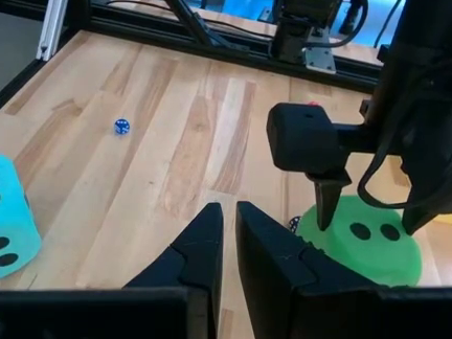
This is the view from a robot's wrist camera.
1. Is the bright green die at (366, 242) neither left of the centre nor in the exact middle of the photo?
Yes.
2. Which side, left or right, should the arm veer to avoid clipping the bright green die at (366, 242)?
Left.
